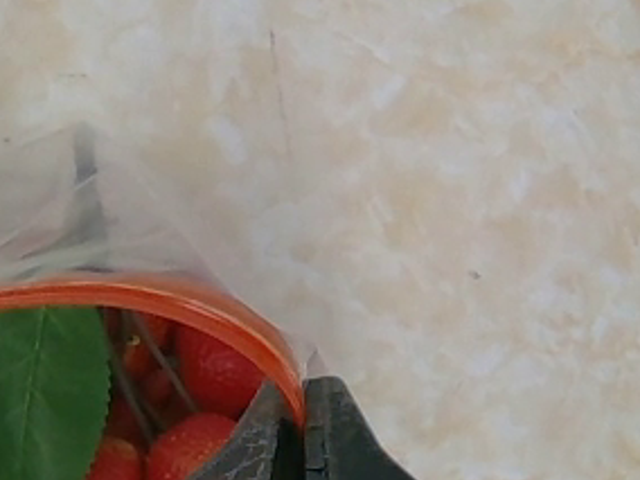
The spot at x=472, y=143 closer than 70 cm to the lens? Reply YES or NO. YES
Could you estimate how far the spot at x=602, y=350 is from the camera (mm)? about 446 mm
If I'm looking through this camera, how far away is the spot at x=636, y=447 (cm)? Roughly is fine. about 44 cm
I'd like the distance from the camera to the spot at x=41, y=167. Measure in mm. about 377 mm
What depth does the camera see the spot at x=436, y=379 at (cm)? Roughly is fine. about 41 cm
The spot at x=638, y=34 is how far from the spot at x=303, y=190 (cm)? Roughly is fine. about 23 cm
